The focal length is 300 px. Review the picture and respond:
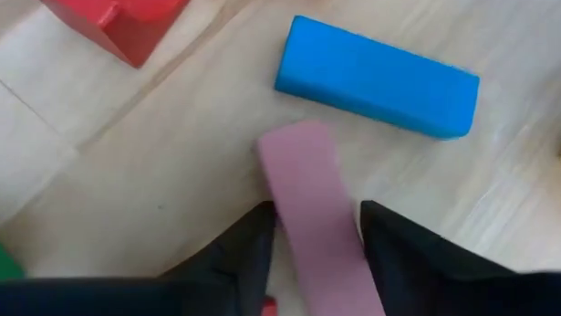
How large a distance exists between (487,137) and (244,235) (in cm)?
10.8

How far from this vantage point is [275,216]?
0.10 meters

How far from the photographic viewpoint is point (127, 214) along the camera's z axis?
98mm

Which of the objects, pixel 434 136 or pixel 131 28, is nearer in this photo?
pixel 131 28

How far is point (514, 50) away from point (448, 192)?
6.9 cm

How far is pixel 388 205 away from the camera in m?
0.11

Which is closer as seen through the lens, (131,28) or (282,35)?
(131,28)

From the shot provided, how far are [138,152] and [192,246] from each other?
3.7cm

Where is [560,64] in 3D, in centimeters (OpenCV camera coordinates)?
(12.4, -4.1, 12.8)

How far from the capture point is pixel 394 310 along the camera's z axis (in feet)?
0.26

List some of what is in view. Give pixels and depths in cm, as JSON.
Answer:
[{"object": "red block", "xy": [111, 15], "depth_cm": 7.9}, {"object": "long pink block", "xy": [306, 204], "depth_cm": 9.8}, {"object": "blue bar", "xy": [375, 76], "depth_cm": 9.9}]

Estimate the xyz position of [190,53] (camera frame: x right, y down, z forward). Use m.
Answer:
(-0.032, -0.037, 0.105)

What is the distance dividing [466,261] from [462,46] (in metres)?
0.10

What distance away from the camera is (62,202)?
9.6 centimetres

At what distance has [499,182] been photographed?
11.9 cm

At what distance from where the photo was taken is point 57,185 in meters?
0.10

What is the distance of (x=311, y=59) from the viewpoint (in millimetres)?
96

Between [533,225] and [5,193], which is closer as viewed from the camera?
[5,193]
